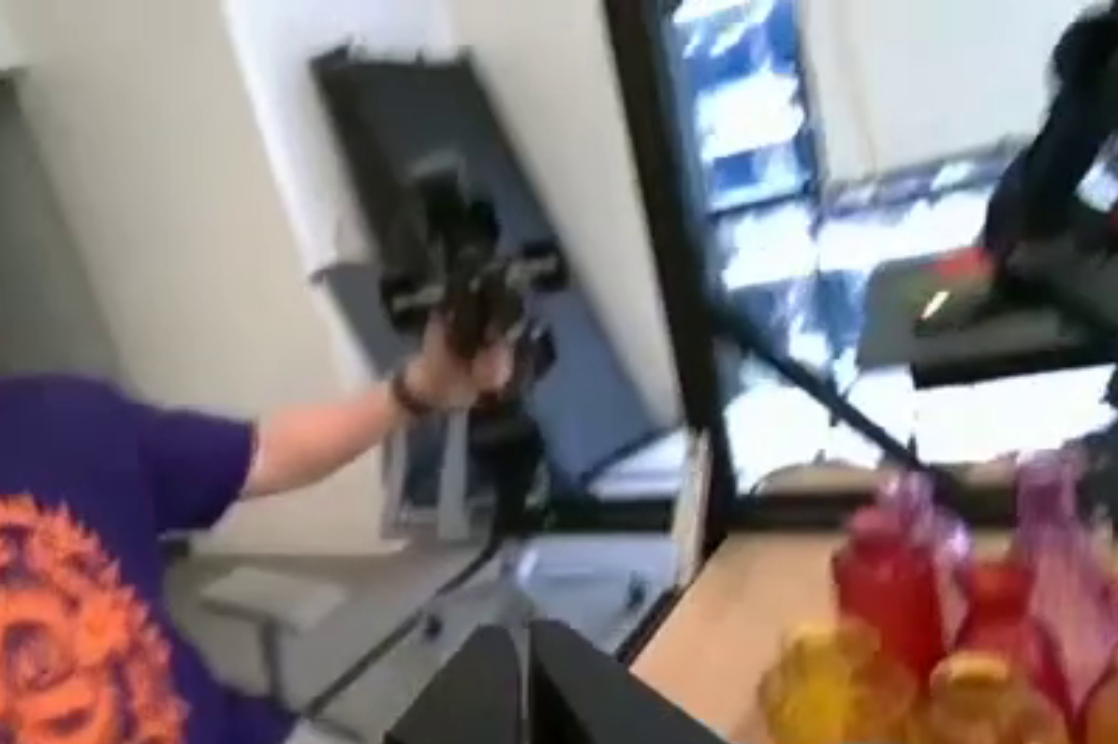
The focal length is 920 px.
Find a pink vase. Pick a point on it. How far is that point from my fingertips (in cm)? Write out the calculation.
Where the fingertips would meet: at (518, 663), depth ≈ 10.9 cm
Pink vase: at (1051, 537), depth ≈ 45.7 cm
Ahead = object depth - fingertip depth = 45.7 - 10.9 = 34.8 cm
Right of the fingertips ≈ 30.3 cm
Down from the fingertips ≈ -0.3 cm
Total distance = sqrt(ahead^2 + right^2 + down^2) = sqrt(34.8^2 + 30.3^2 + (-0.3)^2) = 46.1 cm
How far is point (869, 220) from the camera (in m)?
3.15
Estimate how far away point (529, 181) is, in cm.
368.5
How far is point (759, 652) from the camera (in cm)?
70.7
